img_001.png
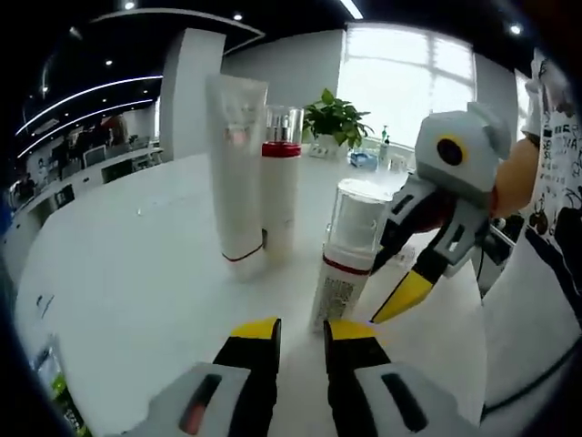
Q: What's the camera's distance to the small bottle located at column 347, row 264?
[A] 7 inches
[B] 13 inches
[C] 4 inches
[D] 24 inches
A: C
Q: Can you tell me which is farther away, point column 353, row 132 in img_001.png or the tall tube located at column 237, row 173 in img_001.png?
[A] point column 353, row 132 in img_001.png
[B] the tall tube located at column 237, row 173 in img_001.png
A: A
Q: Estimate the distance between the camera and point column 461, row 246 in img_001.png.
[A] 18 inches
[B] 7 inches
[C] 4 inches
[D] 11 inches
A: C
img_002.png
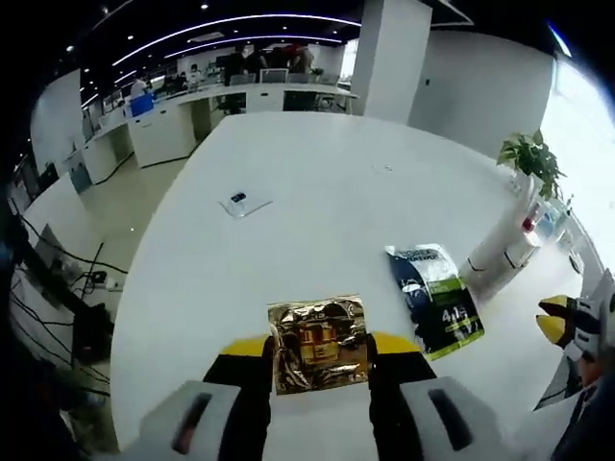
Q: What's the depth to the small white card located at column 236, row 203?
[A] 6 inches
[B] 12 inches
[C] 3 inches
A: B
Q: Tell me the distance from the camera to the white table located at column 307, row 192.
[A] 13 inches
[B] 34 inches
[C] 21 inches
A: A
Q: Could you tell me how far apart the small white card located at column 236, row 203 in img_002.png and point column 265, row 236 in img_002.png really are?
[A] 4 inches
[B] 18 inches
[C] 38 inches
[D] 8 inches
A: A
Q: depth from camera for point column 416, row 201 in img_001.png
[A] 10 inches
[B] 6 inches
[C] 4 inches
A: B
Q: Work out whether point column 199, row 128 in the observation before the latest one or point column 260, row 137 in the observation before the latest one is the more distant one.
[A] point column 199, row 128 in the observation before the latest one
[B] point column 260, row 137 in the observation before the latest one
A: A
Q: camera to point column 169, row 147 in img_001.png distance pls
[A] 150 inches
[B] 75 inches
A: B
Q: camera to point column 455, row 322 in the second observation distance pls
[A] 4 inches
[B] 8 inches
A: B
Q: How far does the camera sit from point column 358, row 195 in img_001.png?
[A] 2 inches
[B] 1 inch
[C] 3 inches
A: C
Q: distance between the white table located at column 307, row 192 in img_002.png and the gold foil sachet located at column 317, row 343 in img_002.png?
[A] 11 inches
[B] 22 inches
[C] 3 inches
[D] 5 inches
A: A
